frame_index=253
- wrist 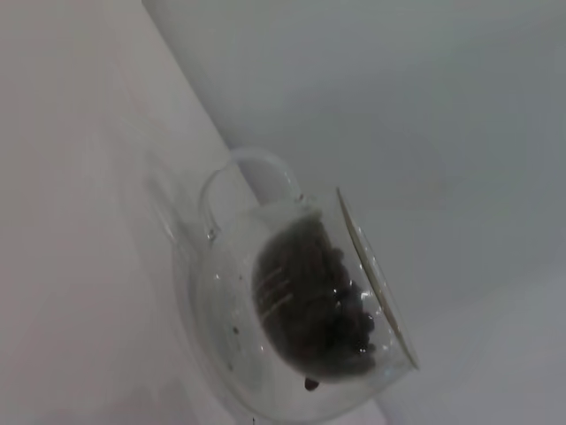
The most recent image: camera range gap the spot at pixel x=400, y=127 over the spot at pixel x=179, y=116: 86mm.
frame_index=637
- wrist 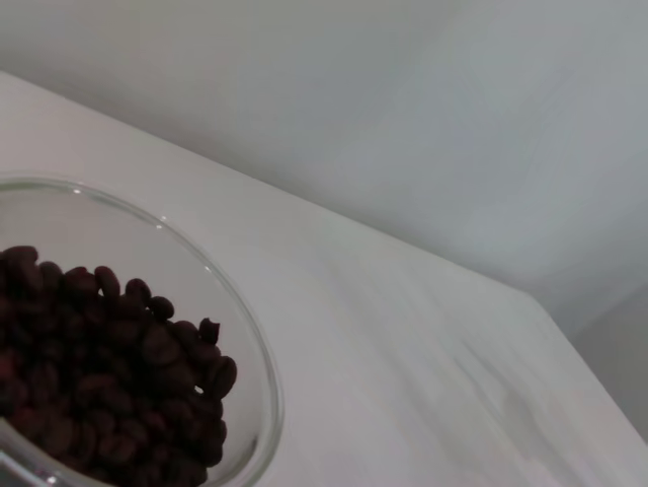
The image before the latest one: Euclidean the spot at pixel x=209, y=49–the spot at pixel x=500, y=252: 341mm.
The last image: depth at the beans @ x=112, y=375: 147mm.
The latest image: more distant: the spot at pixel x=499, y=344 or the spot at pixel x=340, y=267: The spot at pixel x=499, y=344.
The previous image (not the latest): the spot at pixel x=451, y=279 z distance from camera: 548mm.
